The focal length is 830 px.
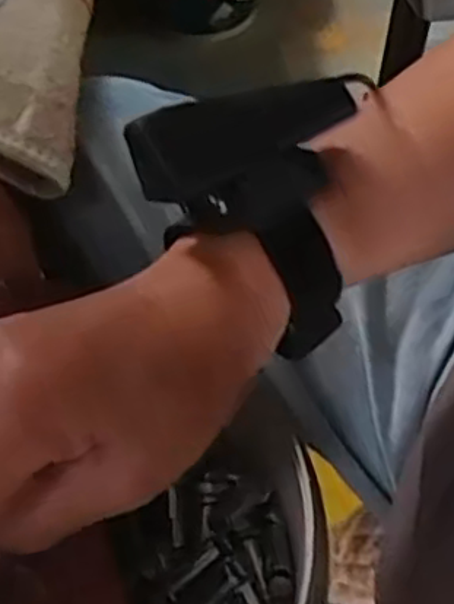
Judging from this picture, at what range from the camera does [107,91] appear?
0.460 meters

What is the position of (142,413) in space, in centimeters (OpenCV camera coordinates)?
(-2.4, 3.0, 23.5)

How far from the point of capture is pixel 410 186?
282mm

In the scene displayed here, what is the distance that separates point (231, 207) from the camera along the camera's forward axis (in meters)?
0.253

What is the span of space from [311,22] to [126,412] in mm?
1168

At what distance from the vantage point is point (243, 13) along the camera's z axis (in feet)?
4.018

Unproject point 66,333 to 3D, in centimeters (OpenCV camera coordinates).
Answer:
(-4.6, 0.9, 23.8)

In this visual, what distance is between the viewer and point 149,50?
1174mm

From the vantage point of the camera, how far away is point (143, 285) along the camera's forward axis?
0.268 metres

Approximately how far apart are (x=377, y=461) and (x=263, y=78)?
3.021 ft

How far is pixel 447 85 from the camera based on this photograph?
0.299 metres

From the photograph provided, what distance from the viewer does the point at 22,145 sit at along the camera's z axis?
1.309ft

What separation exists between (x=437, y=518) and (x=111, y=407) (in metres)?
0.150

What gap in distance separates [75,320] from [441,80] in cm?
16.2

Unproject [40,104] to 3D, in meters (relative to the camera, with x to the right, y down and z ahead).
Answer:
(-0.097, -0.102, 0.414)

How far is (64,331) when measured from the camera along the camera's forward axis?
238 mm
